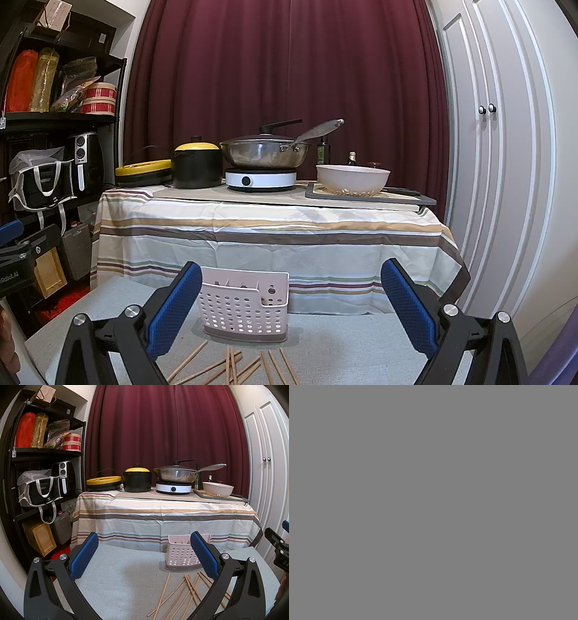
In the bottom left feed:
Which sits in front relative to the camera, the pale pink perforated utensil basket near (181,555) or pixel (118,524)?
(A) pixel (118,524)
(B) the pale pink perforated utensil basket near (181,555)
B
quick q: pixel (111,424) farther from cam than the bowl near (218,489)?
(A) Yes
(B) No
A
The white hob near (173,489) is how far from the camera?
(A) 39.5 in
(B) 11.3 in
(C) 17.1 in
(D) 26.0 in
D
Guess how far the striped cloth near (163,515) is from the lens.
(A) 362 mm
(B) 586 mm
B
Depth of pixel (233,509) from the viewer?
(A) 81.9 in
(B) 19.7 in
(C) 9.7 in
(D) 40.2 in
B
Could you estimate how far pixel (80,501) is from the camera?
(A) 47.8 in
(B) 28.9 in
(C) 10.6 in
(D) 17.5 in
B
